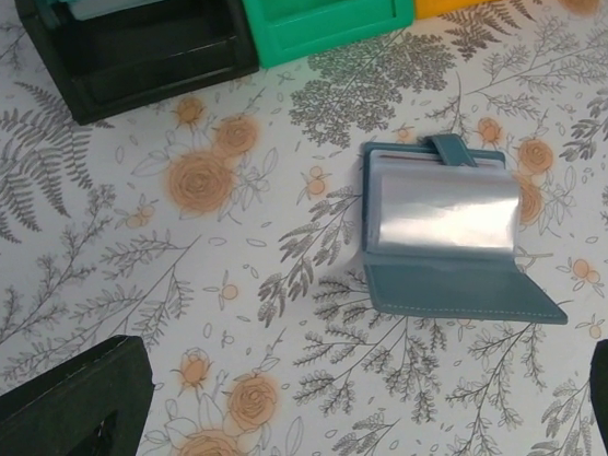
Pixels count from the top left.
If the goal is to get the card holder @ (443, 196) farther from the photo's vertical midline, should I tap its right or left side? left
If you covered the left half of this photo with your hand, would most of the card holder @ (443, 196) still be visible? yes
